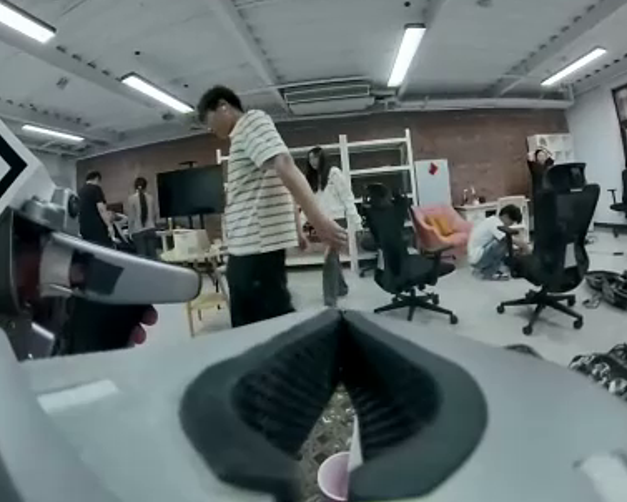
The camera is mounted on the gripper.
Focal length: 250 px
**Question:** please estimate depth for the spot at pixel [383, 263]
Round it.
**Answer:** It's about 1.9 m away.

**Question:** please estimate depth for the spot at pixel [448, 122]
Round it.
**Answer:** It's about 3.8 m away.

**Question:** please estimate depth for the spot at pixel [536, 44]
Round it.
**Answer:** It's about 1.8 m away.

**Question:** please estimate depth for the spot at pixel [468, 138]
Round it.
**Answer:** It's about 3.8 m away.

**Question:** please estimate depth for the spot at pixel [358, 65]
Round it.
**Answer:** It's about 2.8 m away.

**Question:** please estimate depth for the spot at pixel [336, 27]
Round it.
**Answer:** It's about 2.0 m away.

